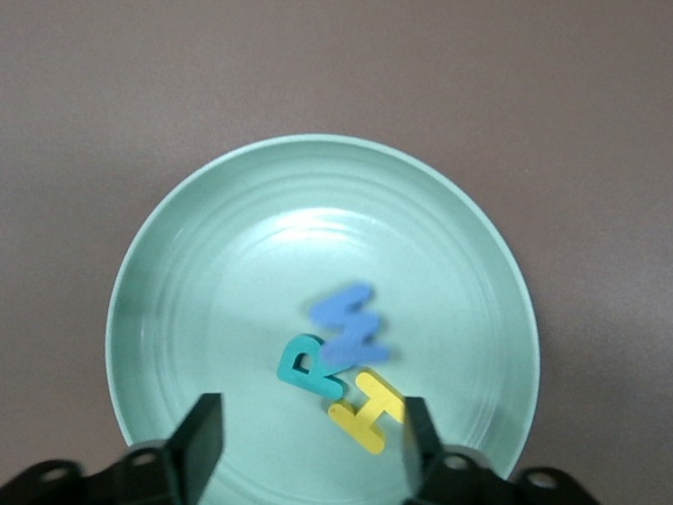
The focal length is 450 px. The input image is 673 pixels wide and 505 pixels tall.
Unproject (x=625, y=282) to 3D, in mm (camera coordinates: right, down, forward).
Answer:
(134, 14, 206)

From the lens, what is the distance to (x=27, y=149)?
25.5 cm

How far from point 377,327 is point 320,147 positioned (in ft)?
0.288

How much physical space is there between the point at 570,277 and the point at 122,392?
0.222 m

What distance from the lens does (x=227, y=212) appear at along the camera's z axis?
22.4 cm

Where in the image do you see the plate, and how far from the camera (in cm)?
(198, 276), 23.1 cm

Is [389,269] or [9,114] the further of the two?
[9,114]

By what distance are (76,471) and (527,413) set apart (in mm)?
163

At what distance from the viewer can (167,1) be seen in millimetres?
241

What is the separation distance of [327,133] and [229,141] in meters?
0.052

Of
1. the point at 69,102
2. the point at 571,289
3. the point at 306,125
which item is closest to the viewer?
the point at 571,289

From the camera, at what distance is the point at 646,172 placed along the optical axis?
0.205 metres

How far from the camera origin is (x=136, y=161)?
0.244 metres

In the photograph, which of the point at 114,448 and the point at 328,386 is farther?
the point at 114,448

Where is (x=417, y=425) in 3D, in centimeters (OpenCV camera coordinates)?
(2.4, 5.2, 13.4)

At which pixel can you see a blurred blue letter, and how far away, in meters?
[349, 322], 0.215 meters

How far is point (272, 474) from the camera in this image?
0.738 ft

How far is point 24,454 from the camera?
25.5 centimetres

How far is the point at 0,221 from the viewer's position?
0.257m
